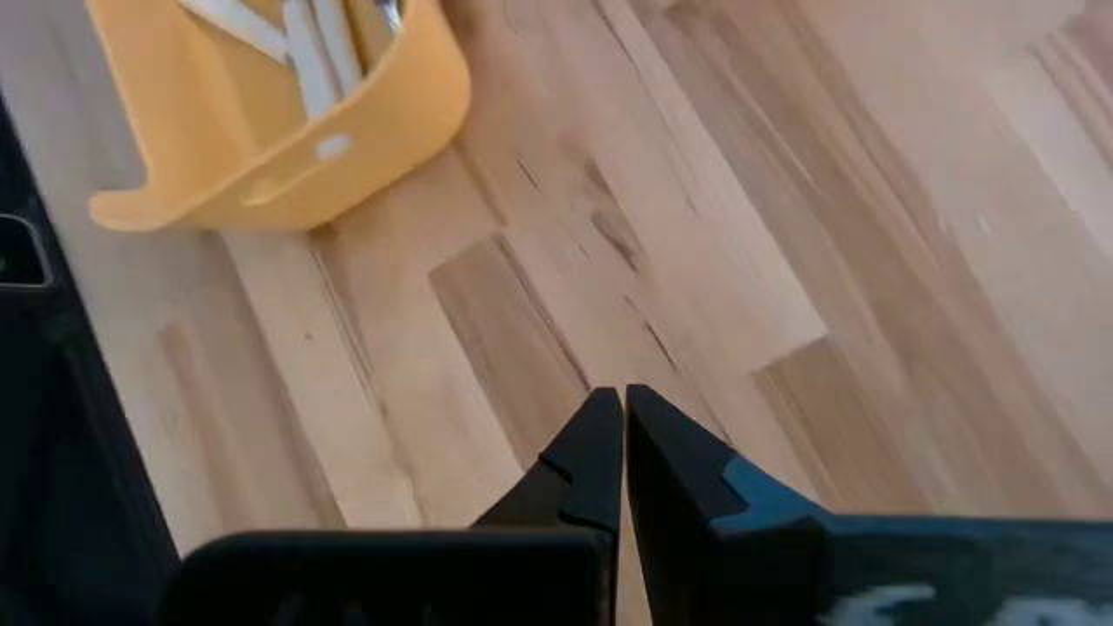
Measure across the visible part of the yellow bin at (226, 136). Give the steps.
Physical span ≈ 14.6 cm
Edge pixels: (129, 115), (463, 115)
Apparent span = 463 − 129 = 334 px
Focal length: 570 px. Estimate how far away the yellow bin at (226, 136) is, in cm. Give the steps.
Distance from the camera = focal length × physical span / apparent span = 570 × 14.6 / 334 = 24.9 cm
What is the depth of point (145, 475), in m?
0.283
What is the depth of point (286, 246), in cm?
26.9
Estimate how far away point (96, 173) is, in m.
0.303
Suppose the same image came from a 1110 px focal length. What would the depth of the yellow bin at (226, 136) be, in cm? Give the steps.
Distance from the camera = focal length × physical span / apparent span = 1110 × 14.6 / 334 = 48.5 cm
